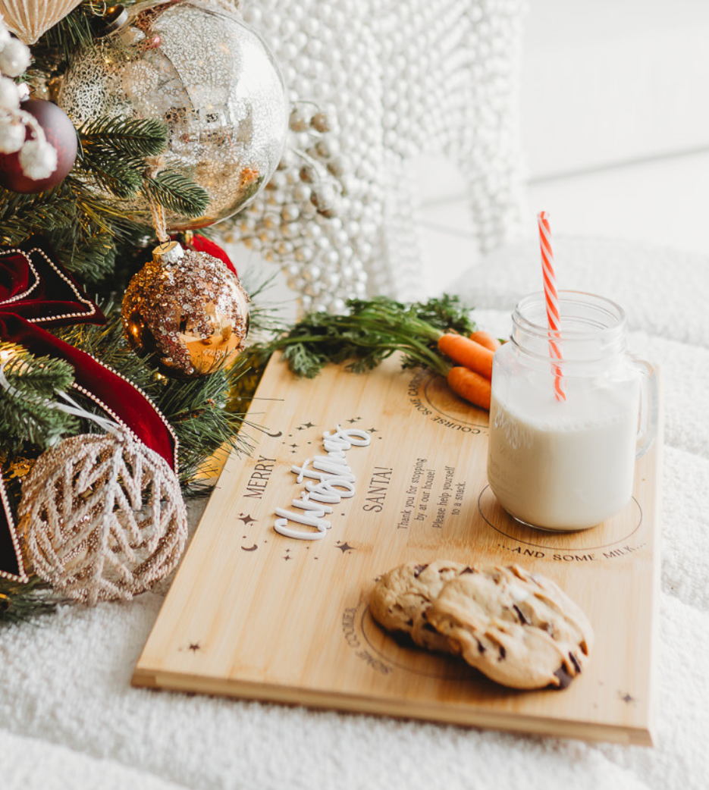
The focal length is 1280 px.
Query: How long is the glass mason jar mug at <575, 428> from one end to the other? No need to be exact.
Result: roughly 0.13 m
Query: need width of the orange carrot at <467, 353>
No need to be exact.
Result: roughly 0.02 m
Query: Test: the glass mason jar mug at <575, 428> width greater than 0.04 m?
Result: yes
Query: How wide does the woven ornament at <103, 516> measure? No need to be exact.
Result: roughly 0.09 m
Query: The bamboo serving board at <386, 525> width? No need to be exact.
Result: roughly 0.25 m
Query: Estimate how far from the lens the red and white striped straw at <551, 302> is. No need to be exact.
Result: roughly 0.71 m
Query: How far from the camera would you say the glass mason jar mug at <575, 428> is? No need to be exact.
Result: roughly 0.68 m
